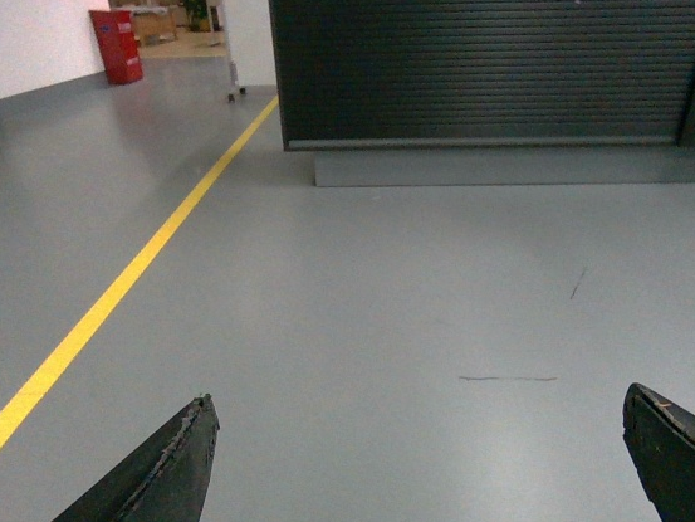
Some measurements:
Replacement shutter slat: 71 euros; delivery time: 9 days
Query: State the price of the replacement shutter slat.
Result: 71 euros
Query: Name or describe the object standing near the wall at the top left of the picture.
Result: A red bin-like container
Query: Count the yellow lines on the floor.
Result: There is one yellow line on the floor.
Query: In this picture, how far from the camera is the spot at pixel (499, 57)? Report lengths in meters. Just the number.
Result: 1.62
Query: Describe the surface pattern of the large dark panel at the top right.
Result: It has narrow horizontal slats or ridges running across it.
